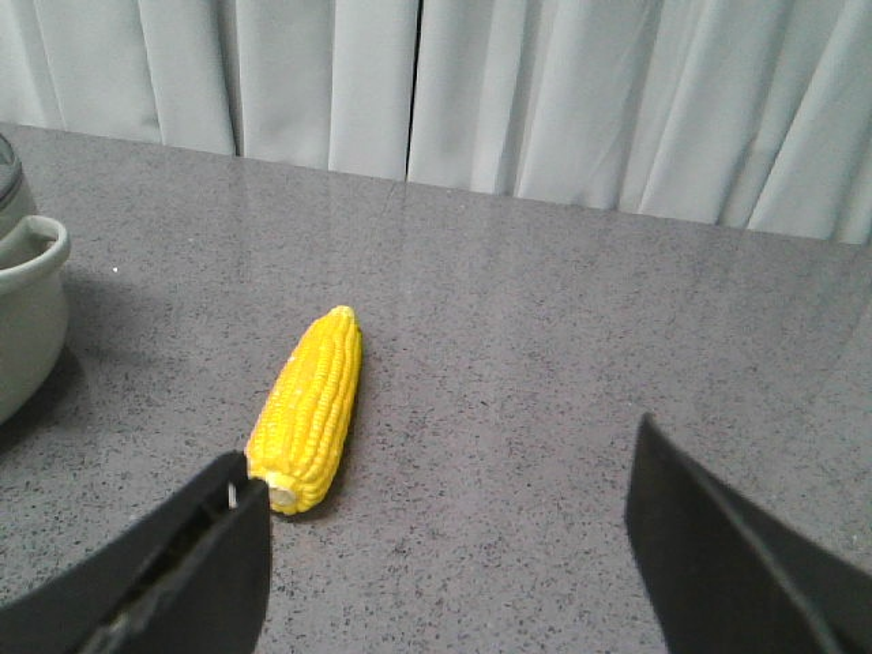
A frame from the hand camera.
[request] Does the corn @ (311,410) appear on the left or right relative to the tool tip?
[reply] left
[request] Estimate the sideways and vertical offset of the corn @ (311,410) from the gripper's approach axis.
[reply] 7.4cm left; 11.7cm down
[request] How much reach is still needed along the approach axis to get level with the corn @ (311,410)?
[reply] 24.2cm
